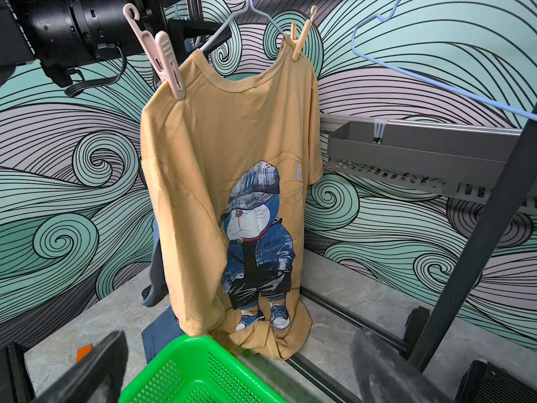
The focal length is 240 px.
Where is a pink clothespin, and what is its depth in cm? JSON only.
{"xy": [165, 62], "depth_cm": 24.5}
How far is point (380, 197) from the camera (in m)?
0.581
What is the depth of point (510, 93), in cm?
37.1
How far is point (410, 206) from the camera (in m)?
0.542
